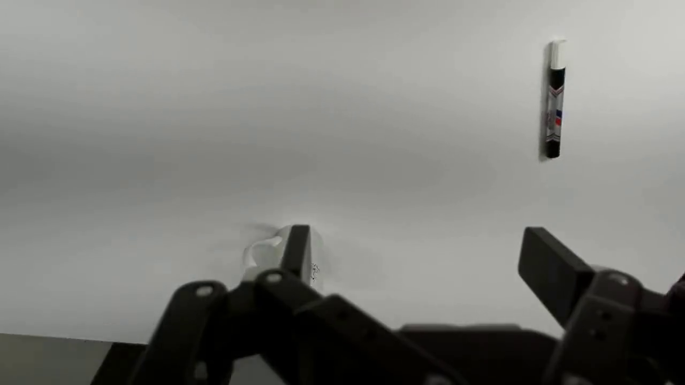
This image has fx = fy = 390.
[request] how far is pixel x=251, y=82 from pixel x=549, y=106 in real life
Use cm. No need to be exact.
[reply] 35 cm
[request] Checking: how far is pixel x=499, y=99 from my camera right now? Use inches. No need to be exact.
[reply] 18 in
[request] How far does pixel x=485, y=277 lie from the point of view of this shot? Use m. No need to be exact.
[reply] 0.64 m
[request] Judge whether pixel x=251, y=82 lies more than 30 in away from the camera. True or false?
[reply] false
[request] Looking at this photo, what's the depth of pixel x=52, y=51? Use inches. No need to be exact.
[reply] 17 in
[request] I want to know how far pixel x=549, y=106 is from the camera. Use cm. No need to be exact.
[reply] 46 cm
